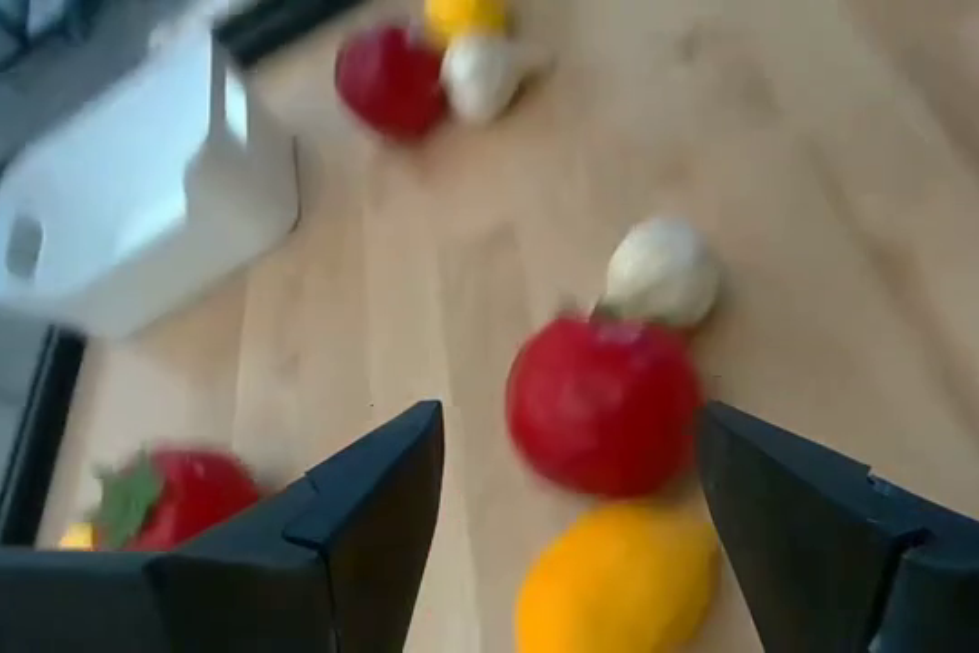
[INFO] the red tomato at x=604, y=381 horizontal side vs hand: right
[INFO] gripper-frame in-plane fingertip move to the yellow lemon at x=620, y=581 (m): 0.018 right and 0.072 down
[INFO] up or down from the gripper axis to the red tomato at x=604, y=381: down
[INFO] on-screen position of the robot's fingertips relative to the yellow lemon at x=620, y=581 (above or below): above
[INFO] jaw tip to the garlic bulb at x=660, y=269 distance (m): 0.122
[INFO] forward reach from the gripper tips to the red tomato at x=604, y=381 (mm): 71
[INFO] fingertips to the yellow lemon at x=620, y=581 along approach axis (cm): 4.1
